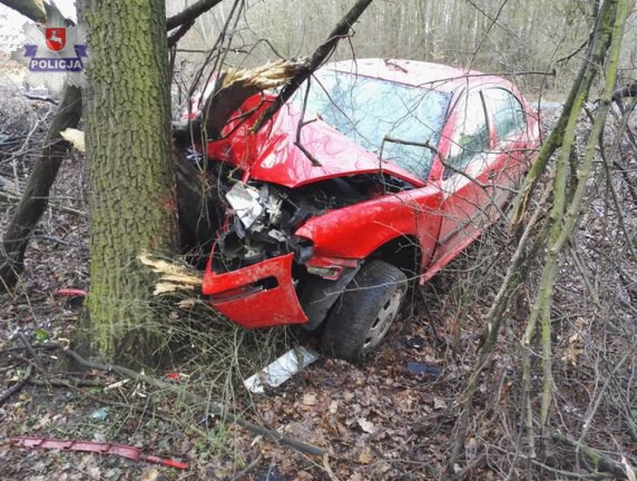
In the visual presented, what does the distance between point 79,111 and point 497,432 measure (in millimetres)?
3217

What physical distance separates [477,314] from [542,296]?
1.45 metres

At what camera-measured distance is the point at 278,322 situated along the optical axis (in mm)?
2889

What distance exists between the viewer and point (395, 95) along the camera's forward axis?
386 cm

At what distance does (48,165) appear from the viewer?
11.5ft

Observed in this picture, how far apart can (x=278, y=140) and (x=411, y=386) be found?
1844mm

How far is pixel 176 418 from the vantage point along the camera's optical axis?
107 inches

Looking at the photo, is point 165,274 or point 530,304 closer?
point 530,304

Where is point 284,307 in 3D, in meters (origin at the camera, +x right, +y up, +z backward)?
(-0.19, -0.37, -2.77)

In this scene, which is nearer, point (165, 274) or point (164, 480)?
point (164, 480)

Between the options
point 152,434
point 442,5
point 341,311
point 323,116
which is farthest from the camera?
point 442,5

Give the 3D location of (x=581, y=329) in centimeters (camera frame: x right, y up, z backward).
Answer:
(131, -44, -248)

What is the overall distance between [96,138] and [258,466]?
6.33 feet

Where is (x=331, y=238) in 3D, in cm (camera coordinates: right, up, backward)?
(7, 1, -285)

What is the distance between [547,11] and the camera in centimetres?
565

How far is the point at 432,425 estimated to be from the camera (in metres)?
2.86

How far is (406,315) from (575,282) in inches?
61.9

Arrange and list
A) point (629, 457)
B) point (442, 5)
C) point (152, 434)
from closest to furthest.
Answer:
point (629, 457), point (152, 434), point (442, 5)

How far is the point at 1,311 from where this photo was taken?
353 cm

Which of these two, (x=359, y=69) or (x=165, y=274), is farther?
(x=359, y=69)

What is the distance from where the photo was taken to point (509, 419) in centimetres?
233

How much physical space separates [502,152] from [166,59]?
6.42 ft

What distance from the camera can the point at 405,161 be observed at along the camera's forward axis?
11.7 ft
